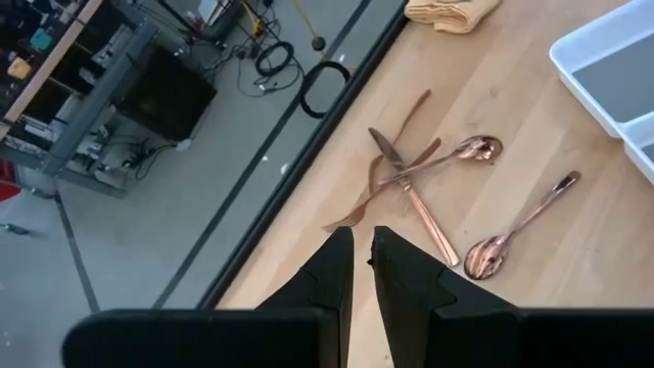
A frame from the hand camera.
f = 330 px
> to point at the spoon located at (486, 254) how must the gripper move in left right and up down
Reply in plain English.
16.1 cm right and 13.6 cm down to line up with the spoon located at (486, 254).
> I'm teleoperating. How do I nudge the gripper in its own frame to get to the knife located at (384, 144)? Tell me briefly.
You'd move 6.8 cm right, 5.1 cm down and 37.7 cm forward.
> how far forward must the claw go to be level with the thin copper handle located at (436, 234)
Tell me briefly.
That'd be 25.9 cm.
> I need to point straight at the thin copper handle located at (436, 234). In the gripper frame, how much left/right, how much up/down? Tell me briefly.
Shift 11.8 cm right and 13.4 cm down.
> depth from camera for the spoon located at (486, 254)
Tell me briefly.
Roughly 36.0 cm.
